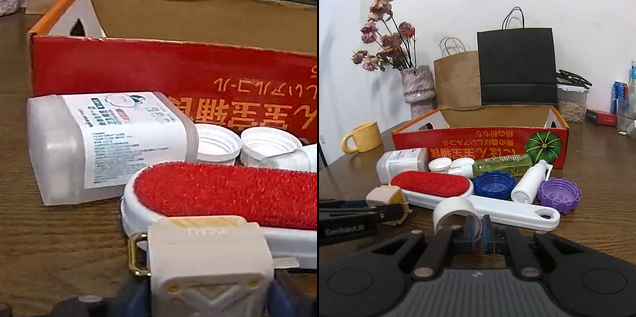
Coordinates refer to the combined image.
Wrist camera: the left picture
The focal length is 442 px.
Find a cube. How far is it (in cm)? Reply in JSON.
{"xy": [208, 289], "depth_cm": 13.9}
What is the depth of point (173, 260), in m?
0.140
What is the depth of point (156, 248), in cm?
14.4
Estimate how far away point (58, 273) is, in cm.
18.4
